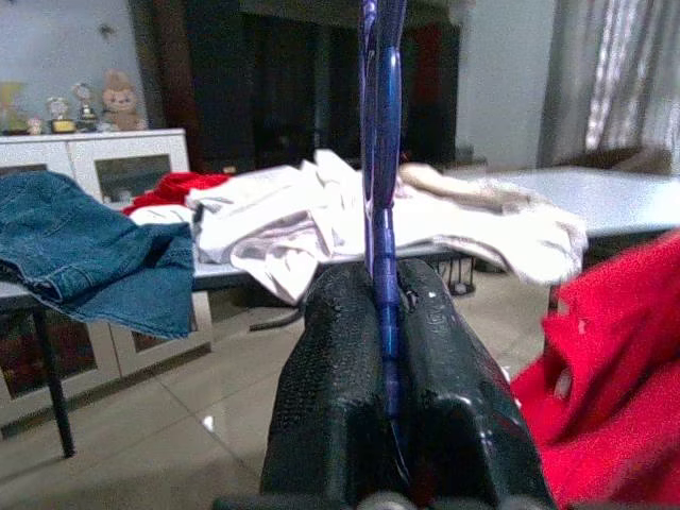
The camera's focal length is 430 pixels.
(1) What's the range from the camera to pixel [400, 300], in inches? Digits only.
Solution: 3.1
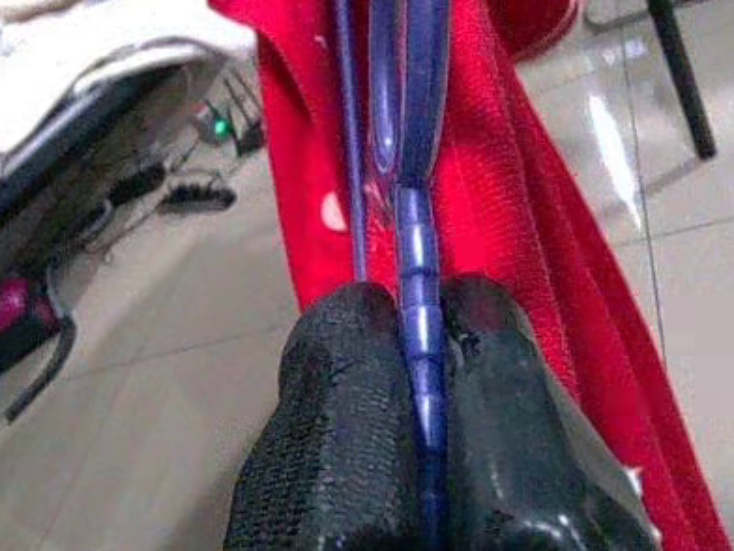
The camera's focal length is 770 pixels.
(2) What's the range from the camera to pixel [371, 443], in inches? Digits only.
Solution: 2.5
